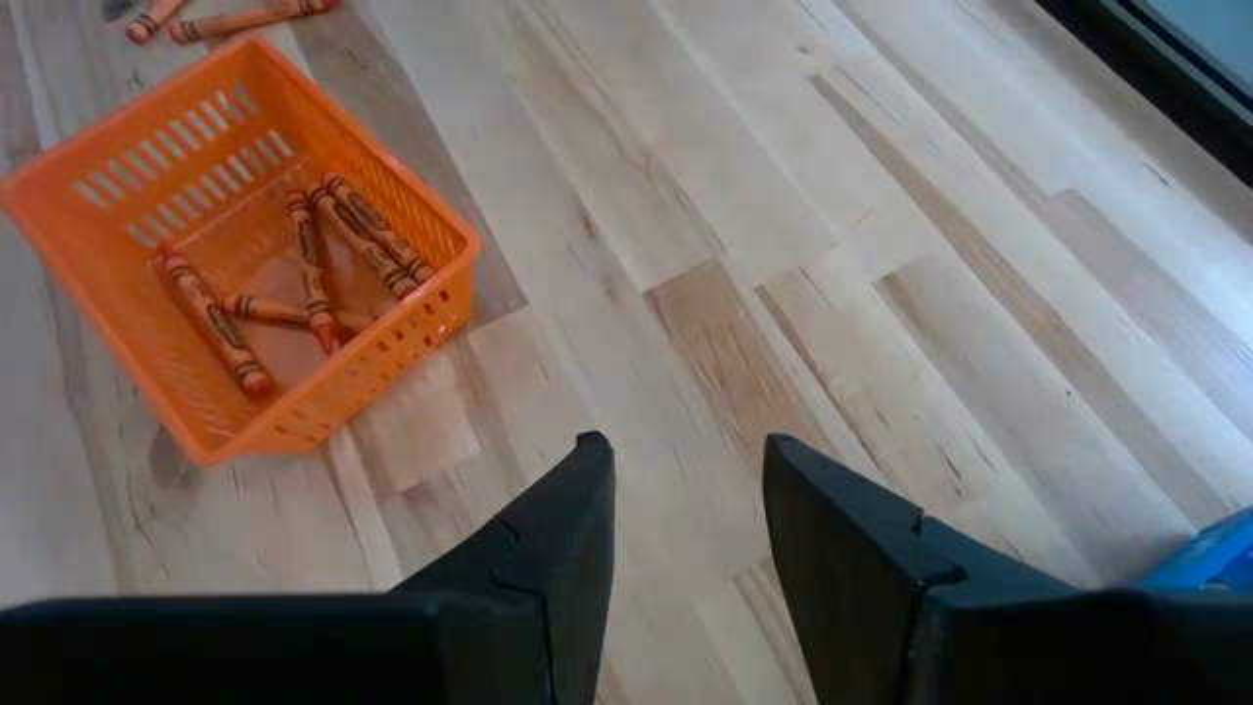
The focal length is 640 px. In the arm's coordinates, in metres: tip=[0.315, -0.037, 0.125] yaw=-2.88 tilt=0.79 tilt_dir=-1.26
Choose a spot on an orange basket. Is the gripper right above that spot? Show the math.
Orange basket: at (177, 175)
Where the gripper would land: (683, 558)
Error right in the image ≈ -0.213 m
Error up in the image ≈ 0.150 m
Image right, in the arm's axes = (cos(yaw), sin(yaw)) = (cos(-2.88), sin(-2.88)) = (-0.966, -0.259)
Image up, in the arm's axes = (-sin(yaw), cos(yaw)) = (0.259, -0.966)
Move = error right × image right + error up × image up = -0.213 × (-0.966, -0.259) + 0.150 × (0.259, -0.966) = (0.245, -0.090) m
Target = tip + move = (0.315, -0.037) + (0.245, -0.090) = (0.560, -0.127) m
Distance to move = √(0.245² + (-0.090)²) = 0.261 m
Lined up (within 0.02 m)? 0.261 ≥ 0.02, so no
